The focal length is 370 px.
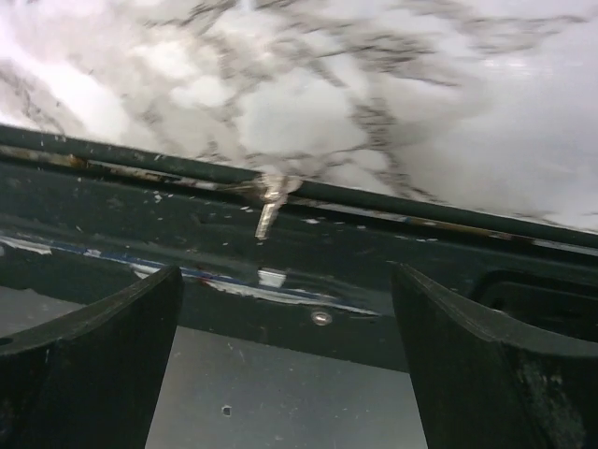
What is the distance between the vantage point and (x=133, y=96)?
170mm

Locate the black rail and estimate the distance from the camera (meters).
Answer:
(448, 257), 0.195 meters

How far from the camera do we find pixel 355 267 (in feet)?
0.694

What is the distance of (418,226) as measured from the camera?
19.2 centimetres

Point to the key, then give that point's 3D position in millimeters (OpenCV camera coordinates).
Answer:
(267,204), at (-18, -12, 197)

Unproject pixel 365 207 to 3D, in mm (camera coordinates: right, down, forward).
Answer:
(33, -10, 189)

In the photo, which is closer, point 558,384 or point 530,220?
point 558,384

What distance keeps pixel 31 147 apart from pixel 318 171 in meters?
0.164

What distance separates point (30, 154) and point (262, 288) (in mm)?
157

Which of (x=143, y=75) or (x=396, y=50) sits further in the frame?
(x=143, y=75)

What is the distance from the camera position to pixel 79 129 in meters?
0.188

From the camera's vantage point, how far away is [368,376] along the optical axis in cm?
27.6

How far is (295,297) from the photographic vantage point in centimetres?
23.5

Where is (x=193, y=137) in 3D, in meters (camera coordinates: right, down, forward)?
(-0.052, -0.043, 0.178)

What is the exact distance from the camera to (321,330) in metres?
0.251

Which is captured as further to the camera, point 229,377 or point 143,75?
point 229,377

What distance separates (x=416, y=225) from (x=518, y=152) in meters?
0.058

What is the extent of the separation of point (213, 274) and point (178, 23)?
0.146 metres

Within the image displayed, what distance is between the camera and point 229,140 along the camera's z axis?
0.175 metres
